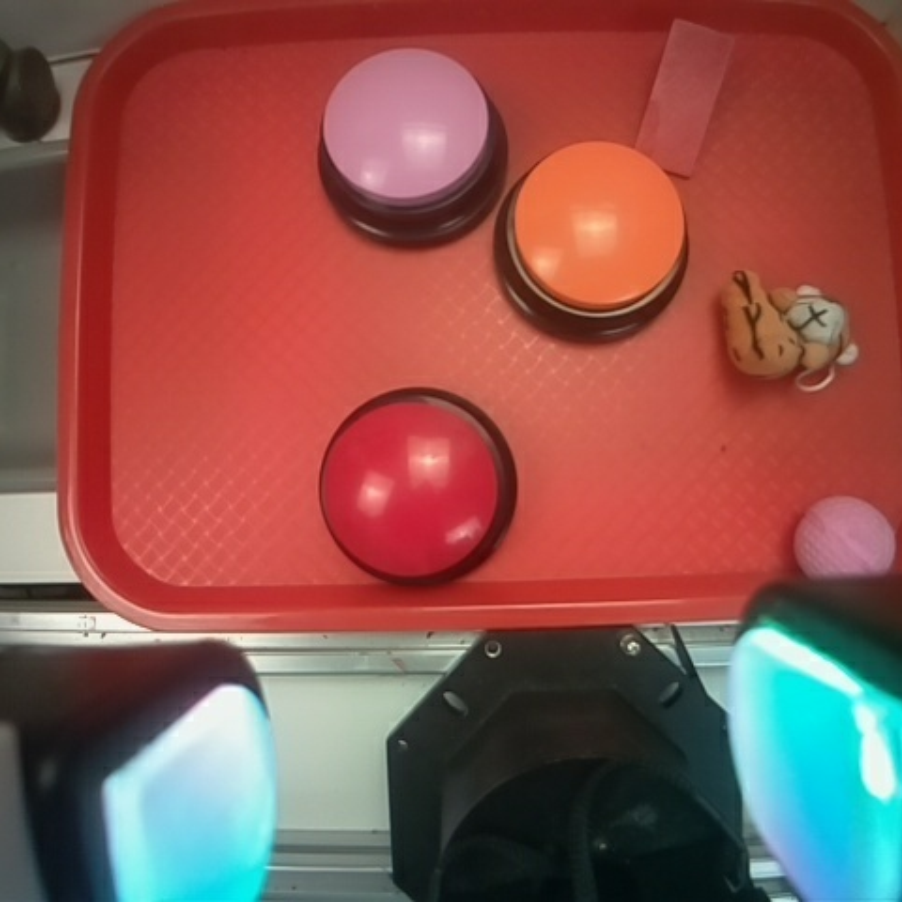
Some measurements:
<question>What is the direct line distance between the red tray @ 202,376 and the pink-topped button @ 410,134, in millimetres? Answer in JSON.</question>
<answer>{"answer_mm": 143}</answer>
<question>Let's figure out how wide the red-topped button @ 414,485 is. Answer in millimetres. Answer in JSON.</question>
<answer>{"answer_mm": 82}</answer>
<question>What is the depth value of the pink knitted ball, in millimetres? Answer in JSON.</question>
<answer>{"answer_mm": 252}</answer>
